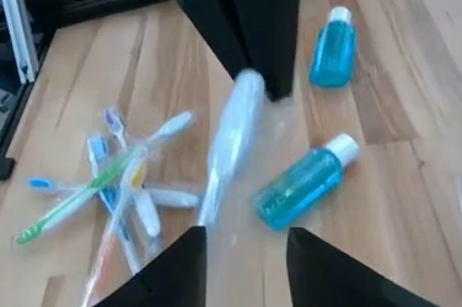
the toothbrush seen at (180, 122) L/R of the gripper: Left.
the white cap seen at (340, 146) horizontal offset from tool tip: 9 centimetres right.
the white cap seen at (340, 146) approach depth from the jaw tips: 19 centimetres.
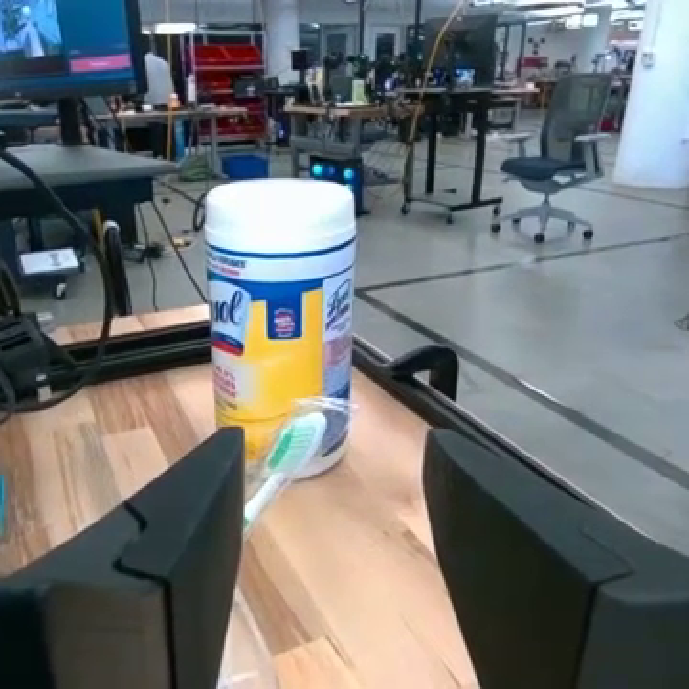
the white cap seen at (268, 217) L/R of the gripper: Left.
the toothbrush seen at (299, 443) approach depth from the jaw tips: 12 centimetres.
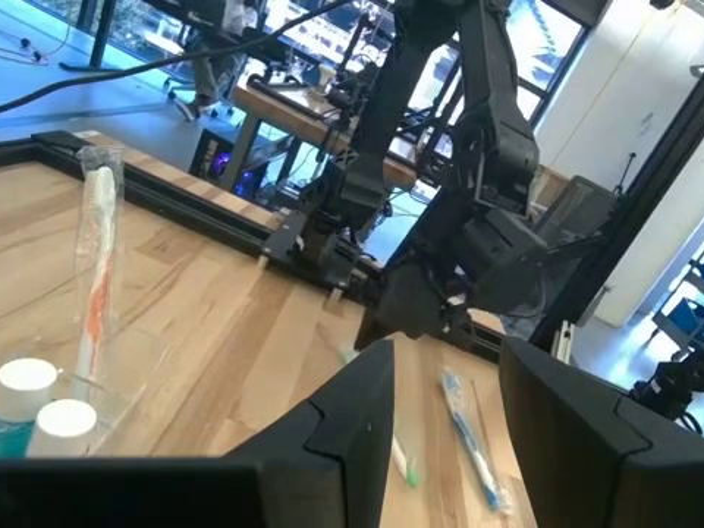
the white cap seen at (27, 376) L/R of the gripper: Left.
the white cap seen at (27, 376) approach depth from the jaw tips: 9 centimetres.
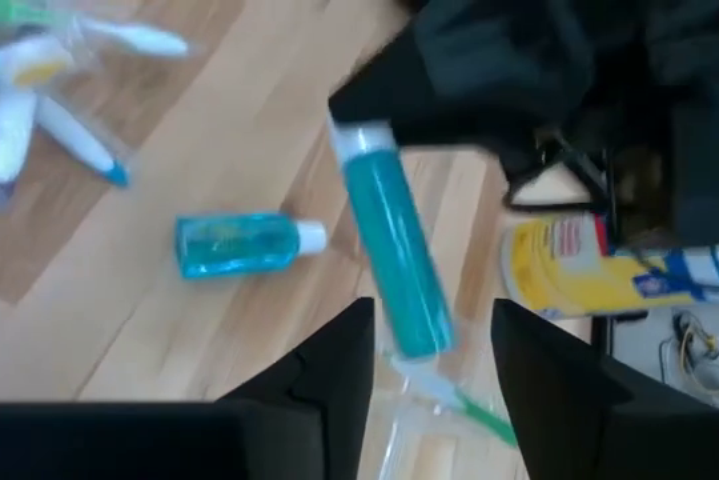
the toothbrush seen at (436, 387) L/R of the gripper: Right.
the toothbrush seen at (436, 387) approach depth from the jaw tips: 13 centimetres.
